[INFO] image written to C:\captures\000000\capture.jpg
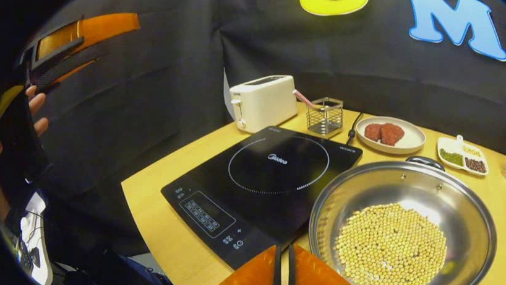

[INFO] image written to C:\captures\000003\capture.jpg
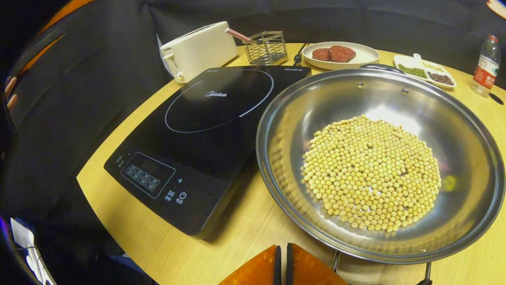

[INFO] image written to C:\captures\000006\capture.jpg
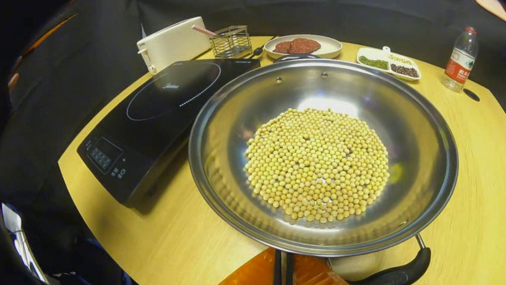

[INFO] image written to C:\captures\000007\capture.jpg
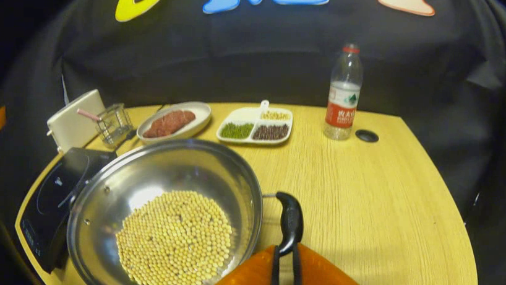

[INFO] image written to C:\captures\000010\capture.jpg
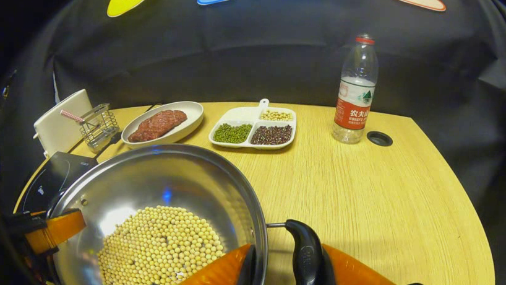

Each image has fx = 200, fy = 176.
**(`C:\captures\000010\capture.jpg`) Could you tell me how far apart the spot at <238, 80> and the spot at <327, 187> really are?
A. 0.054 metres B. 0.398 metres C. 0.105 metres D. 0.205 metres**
B. 0.398 metres

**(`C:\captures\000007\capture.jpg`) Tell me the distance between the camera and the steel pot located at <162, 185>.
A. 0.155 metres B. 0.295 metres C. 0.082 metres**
B. 0.295 metres

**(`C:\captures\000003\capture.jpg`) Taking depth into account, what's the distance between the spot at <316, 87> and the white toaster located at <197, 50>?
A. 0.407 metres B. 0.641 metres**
A. 0.407 metres

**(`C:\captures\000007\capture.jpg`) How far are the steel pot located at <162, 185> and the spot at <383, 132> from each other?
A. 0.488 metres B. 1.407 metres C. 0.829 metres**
A. 0.488 metres

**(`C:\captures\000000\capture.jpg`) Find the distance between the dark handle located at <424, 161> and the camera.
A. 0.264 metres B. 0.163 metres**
A. 0.264 metres

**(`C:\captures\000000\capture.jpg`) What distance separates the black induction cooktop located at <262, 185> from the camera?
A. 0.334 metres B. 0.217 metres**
A. 0.334 metres

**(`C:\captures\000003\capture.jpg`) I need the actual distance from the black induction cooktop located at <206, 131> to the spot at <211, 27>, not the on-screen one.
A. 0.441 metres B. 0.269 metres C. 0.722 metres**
A. 0.441 metres

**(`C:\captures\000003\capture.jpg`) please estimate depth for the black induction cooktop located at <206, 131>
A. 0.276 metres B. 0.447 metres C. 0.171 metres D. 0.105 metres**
A. 0.276 metres

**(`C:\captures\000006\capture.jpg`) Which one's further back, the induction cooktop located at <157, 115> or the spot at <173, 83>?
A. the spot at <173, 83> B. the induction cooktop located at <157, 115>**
A. the spot at <173, 83>

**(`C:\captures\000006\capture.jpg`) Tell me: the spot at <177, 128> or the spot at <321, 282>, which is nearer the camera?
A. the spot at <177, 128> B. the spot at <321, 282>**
B. the spot at <321, 282>

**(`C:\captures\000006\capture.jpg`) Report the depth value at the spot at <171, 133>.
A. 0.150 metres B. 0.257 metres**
B. 0.257 metres

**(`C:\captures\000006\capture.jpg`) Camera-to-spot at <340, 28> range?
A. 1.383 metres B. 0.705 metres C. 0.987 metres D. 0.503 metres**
D. 0.503 metres

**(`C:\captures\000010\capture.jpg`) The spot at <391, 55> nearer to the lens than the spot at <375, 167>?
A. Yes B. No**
B. No

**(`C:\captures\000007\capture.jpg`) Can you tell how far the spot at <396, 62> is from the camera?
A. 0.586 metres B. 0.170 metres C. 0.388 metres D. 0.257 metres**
C. 0.388 metres

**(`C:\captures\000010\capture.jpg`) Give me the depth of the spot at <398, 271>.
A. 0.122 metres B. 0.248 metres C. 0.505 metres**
A. 0.122 metres

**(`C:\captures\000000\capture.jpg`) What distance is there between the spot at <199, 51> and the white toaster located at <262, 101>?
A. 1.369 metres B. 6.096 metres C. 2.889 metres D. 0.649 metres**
D. 0.649 metres

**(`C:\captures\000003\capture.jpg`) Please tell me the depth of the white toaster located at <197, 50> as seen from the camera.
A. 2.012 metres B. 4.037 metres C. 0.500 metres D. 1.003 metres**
C. 0.500 metres

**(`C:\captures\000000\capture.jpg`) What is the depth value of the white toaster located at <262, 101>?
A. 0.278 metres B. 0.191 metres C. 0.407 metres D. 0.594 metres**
D. 0.594 metres

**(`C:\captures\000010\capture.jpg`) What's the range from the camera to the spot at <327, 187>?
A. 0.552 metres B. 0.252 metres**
B. 0.252 metres

